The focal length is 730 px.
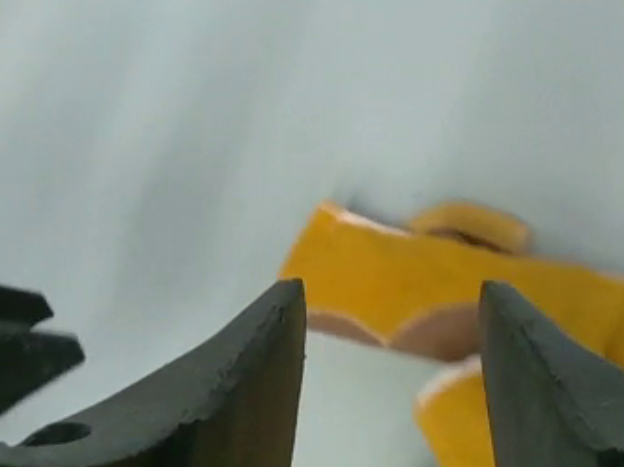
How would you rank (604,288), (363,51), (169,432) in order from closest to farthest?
(169,432)
(604,288)
(363,51)

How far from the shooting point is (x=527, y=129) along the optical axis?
0.42 m

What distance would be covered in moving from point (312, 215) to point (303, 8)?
6.38 inches

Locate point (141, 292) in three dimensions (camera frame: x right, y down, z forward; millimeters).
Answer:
(-114, 39, 517)

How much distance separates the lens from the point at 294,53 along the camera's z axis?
510 mm

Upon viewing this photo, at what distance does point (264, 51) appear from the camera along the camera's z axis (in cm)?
52.3

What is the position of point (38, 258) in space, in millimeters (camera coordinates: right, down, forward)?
(-199, 18, 567)

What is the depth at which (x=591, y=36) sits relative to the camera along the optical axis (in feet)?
1.37

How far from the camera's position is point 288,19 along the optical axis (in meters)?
0.52

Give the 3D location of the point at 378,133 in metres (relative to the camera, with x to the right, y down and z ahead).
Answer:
(0.042, -0.063, 0.465)

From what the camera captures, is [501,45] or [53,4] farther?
[53,4]

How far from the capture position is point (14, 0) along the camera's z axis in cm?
66.1

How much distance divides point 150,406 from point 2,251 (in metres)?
0.55

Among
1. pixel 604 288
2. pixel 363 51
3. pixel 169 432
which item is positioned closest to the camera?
pixel 169 432

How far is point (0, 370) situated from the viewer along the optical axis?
29.0 cm

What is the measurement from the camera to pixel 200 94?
21.20 inches

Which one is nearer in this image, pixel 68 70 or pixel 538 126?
pixel 538 126

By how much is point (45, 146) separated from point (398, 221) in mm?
303

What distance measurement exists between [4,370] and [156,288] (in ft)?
0.73

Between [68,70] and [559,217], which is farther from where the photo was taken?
[68,70]

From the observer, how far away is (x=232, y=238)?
1.622 ft

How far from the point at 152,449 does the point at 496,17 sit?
0.43m

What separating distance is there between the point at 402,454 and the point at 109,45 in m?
0.38
